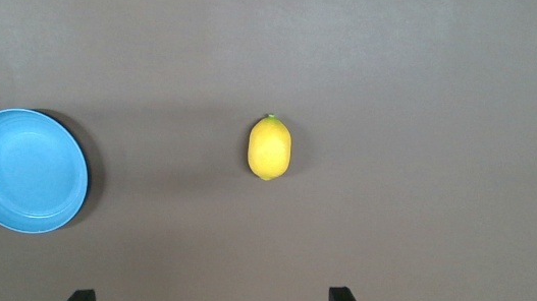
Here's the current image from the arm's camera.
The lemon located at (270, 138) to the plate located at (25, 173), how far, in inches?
About 15.3 inches
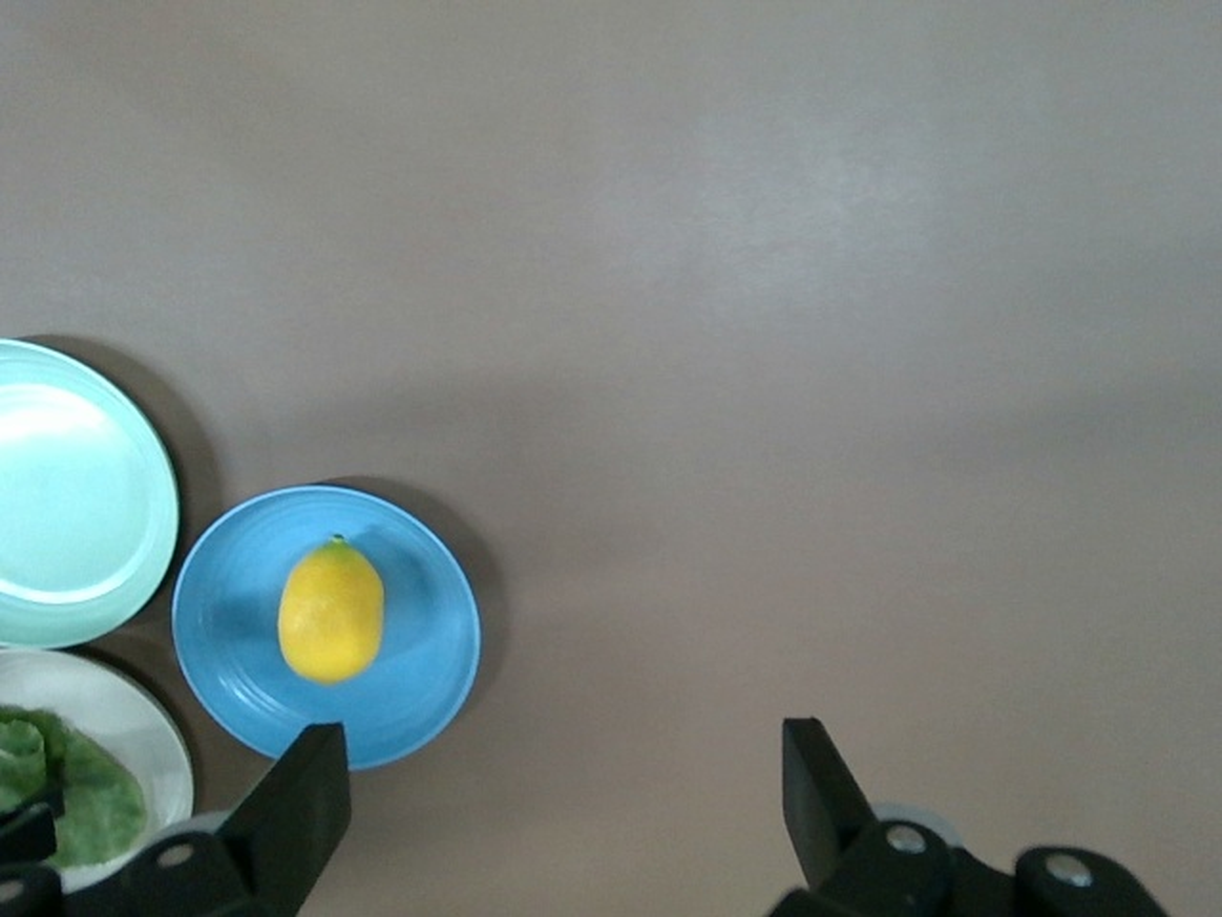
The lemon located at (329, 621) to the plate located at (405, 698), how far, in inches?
About 3.8 inches
